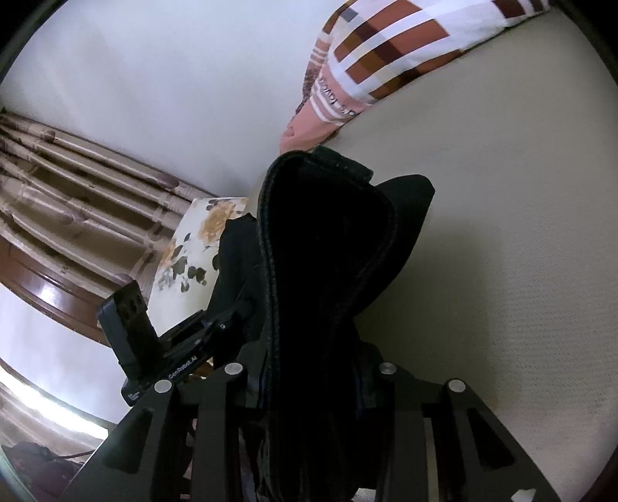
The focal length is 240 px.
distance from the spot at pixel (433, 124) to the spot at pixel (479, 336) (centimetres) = 22
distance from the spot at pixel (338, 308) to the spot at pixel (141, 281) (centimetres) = 114
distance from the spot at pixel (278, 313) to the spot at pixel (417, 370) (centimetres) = 12
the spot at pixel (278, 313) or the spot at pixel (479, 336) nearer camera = spot at pixel (278, 313)
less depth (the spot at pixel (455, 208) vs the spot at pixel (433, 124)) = spot at pixel (455, 208)
